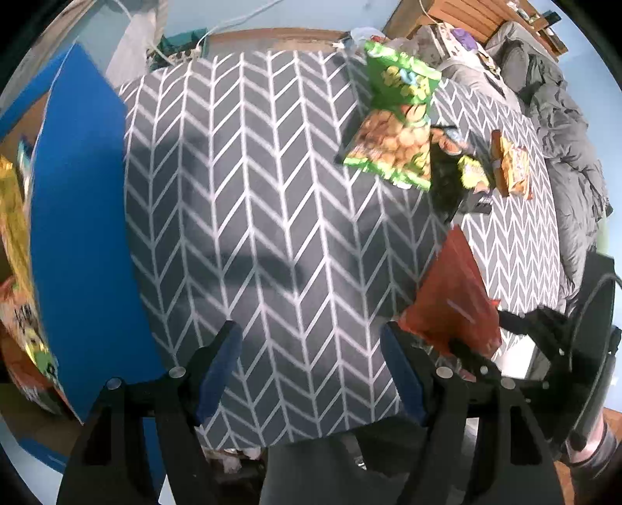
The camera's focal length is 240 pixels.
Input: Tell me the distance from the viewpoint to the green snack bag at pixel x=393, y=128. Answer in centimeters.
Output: approx. 15.3 cm
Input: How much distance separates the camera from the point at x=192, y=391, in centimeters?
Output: approx. 6.5 cm
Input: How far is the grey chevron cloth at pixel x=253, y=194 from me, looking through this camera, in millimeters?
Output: approx. 172 mm
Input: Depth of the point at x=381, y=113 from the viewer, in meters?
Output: approx. 0.157 m
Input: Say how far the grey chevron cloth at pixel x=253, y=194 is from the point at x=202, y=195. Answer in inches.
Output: approx. 1.6 in
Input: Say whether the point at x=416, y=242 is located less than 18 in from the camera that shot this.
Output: yes
